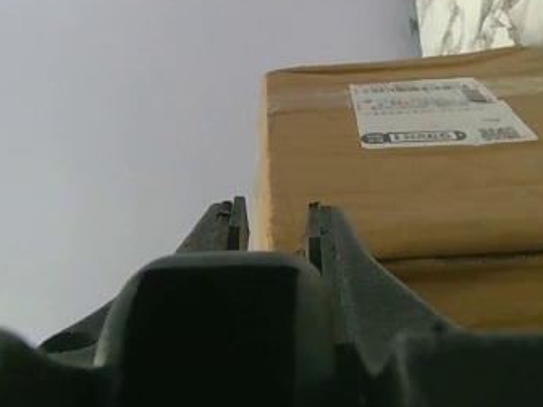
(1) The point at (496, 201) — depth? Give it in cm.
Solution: 22.6cm.
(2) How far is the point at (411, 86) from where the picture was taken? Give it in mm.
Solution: 380mm.
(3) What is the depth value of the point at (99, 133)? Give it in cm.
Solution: 86.3cm.
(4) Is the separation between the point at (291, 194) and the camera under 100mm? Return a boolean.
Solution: False
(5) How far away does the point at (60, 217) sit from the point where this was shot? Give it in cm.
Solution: 85.2cm.
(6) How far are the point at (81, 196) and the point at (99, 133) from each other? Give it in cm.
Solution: 8.7cm.
